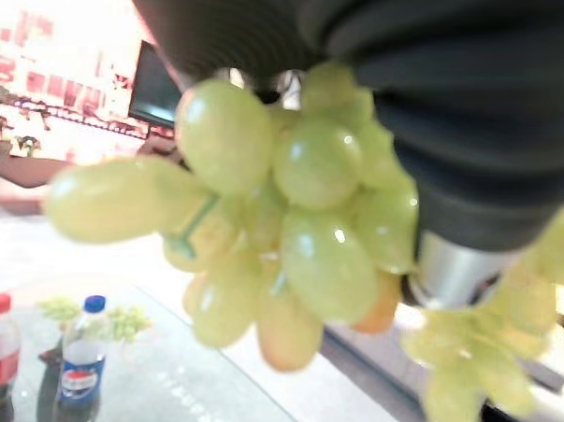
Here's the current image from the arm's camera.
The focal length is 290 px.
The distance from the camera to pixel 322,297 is 0.080 m.
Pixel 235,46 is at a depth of 0.076 m.
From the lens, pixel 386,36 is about 0.047 m away.
